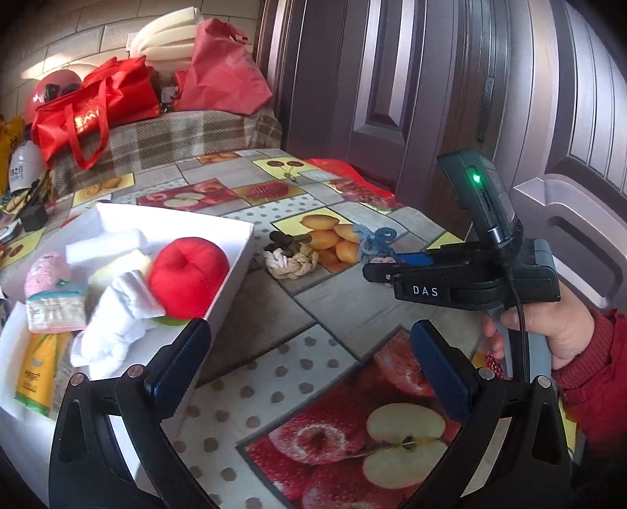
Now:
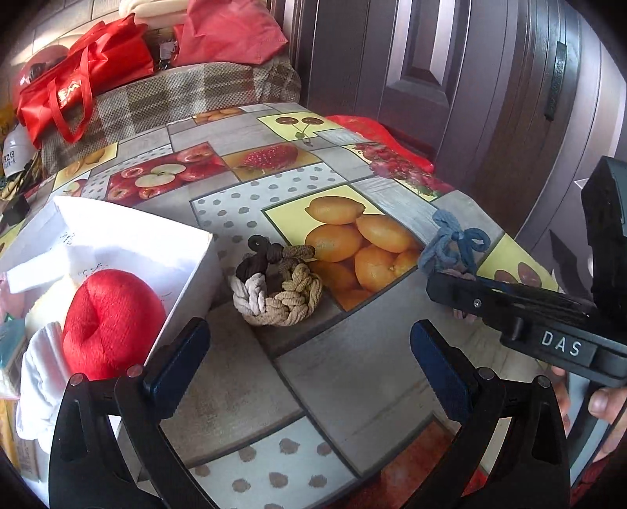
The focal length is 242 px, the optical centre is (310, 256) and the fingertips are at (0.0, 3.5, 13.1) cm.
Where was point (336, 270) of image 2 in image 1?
[324, 253]
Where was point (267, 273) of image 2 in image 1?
[284, 250]
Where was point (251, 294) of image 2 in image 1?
[278, 257]
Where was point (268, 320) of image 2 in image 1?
[289, 269]
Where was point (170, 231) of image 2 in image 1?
[222, 226]
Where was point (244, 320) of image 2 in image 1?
[272, 275]
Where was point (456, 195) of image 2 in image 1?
[407, 209]
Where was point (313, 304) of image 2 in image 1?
[314, 263]
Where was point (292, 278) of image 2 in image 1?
[301, 251]
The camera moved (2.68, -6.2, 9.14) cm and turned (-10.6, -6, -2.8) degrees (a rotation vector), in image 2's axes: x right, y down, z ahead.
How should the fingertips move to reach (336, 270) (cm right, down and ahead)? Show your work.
Match in image 1: (324, 253)
Lens distortion: small
Corrected for the turn = (324, 253) rotated by (10.6, 6, 2.8) degrees = (352, 209)
Shift in y = 209 - 270 = -61 px
Pixels from centre = 209 - 256 = -47 px
Depth = (focal length * move down - pixels from centre * move ahead) / shift = (242 * (-6.2) - (-47) * 9.14) / (-61) = (-1500.4 - (-429.58)) / (-61) = -1070.82 / (-61) = 17.6 cm
Right of the camera = (x - centre x) * depth / focal length = (336 - 310) * 17.6 / 242 = 1.9 cm
Down from the camera = (y - centre y) * depth / focal length = (270 - 256) * 17.6 / 242 = 1.0 cm
Offset = (right, down, depth) - fingertips = (1.9, 1.0, 17.6) - (0.0, 3.5, 13.1) = (1.9, -2.5, 4.5) cm
Is that point where the fingertips would close? no
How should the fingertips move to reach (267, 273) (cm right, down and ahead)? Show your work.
Match in image 1: (284, 250)
Lens distortion: small
Corrected for the turn = (284, 250) rotated by (10.6, 6, 2.8) degrees = (311, 204)
Shift in y = 204 - 273 = -69 px
Pixels from centre = 204 - 256 = -52 px
Depth = (focal length * move down - pixels from centre * move ahead) / shift = (242 * (-6.2) - (-52) * 9.14) / (-69) = (-1500.4 - (-475.28)) / (-69) = -1025.12 / (-69) = 14.9 cm
Right of the camera = (x - centre x) * depth / focal length = (267 - 310) * 14.9 / 242 = -2.6 cm
Down from the camera = (y - centre y) * depth / focal length = (273 - 256) * 14.9 / 242 = 1.0 cm
Offset = (right, down, depth) - fingertips = (-2.6, 1.0, 14.9) - (0.0, 3.5, 13.1) = (-2.6, -2.5, 1.8) cm
Is that point where the fingertips would close? no
